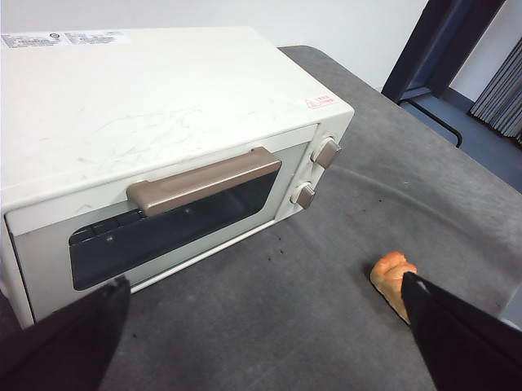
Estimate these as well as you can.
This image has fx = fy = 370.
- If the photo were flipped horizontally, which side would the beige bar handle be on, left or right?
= right
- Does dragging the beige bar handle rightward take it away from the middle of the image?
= no
